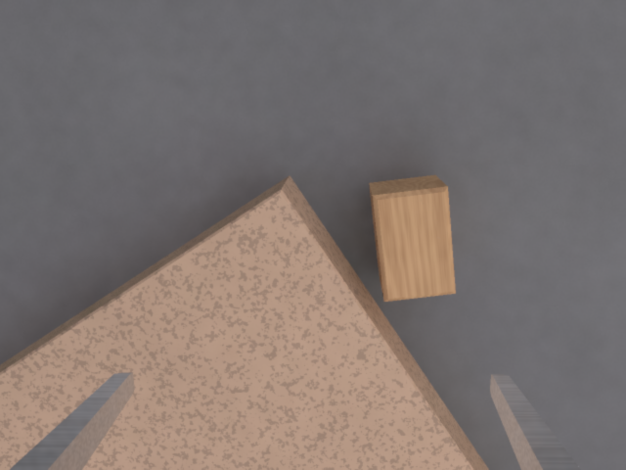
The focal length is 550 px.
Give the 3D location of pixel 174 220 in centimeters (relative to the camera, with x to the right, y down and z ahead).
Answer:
(-5.4, -0.6, 21.8)

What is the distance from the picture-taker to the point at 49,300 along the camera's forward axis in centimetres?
23.0

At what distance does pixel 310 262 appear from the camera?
7.35 inches

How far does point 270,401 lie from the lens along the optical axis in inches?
7.93

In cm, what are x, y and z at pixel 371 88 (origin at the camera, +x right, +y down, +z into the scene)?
(2.2, -5.4, 20.1)

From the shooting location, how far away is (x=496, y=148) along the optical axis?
0.670 feet

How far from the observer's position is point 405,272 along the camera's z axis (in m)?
0.189

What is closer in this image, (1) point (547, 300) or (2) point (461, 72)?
(2) point (461, 72)

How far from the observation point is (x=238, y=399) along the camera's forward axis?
20.2 cm

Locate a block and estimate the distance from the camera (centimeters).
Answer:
[413,237], 18.6 centimeters

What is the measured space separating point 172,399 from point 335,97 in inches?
4.94

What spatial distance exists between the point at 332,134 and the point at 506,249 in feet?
0.272

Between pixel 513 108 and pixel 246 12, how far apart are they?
0.103 meters

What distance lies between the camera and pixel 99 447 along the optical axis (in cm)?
21.0

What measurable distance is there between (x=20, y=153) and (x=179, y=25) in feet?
0.256

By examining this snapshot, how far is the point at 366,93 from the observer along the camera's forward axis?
0.662 ft
